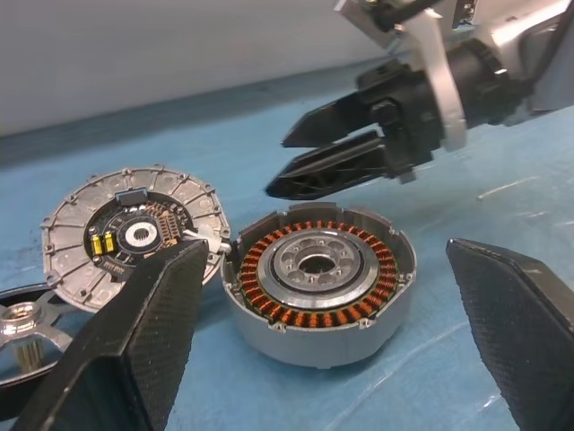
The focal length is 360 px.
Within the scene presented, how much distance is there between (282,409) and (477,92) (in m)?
0.181

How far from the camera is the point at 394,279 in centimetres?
16.7

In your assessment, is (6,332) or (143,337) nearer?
(143,337)

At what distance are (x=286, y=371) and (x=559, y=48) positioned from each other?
205 millimetres

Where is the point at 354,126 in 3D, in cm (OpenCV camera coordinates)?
(4.8, -6.8, 25.3)

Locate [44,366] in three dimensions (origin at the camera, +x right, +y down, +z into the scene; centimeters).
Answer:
(-11.4, 6.9, 16.2)

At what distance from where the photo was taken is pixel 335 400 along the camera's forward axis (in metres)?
0.143

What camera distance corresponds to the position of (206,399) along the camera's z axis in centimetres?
14.7

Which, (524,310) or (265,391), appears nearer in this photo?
(524,310)

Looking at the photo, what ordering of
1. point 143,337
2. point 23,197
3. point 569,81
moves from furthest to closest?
point 23,197 > point 569,81 > point 143,337

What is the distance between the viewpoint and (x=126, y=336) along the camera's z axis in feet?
0.200

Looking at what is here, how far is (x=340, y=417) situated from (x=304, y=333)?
35 mm

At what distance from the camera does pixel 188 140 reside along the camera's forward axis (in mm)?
431

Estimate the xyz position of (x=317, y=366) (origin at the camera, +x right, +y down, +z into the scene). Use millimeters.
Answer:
(13, 64, 152)

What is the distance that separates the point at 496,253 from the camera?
79 mm

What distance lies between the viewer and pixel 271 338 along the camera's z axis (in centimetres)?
14.9

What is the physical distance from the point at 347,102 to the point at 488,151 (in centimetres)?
17.4

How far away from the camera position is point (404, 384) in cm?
14.6

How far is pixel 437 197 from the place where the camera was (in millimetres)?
269

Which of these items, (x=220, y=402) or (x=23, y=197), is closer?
(x=220, y=402)

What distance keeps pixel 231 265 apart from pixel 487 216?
0.595ft

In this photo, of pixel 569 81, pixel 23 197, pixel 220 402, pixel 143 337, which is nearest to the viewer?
pixel 143 337

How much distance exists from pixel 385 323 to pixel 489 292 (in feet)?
0.251
